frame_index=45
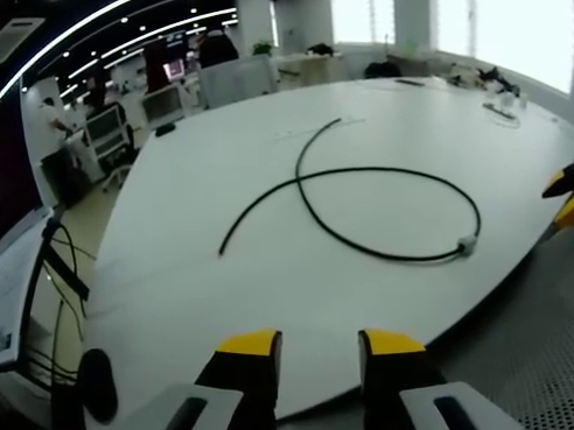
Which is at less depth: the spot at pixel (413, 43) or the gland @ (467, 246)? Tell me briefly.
The gland @ (467, 246) is nearer the lens.
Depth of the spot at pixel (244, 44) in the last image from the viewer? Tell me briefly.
I'd estimate 438.2 cm.
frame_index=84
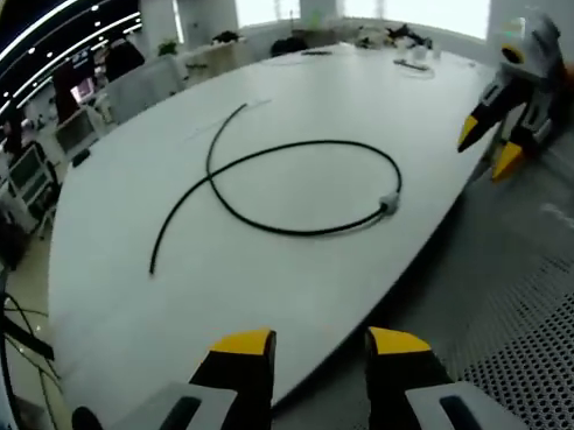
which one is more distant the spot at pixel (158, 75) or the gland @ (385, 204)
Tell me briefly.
Farther: the spot at pixel (158, 75)
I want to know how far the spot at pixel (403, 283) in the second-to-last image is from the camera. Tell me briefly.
Around 26.4 cm.
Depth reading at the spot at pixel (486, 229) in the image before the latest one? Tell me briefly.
Depth: 29.4 cm.
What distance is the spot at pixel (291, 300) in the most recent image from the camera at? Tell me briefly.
The depth is 26.1 cm.
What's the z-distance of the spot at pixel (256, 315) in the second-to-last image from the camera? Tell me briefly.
I'd say 27.1 cm.
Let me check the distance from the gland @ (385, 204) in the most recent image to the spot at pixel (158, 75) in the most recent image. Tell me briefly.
My estimate is 148.9 cm.
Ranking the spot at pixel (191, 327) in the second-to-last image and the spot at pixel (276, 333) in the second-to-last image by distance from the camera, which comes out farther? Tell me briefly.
I'd go with the spot at pixel (191, 327) in the second-to-last image.
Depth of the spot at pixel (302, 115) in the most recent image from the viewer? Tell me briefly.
I'd estimate 56.8 cm.
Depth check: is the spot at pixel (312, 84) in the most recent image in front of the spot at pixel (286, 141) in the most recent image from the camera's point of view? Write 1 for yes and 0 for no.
0
